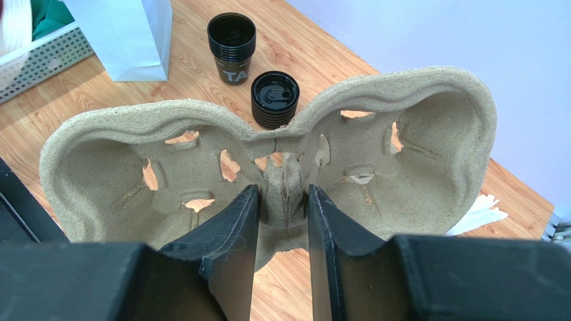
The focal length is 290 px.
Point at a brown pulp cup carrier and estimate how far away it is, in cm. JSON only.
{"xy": [375, 154], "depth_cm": 17.4}
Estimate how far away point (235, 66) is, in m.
0.560
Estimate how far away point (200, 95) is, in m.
0.613
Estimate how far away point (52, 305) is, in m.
0.030
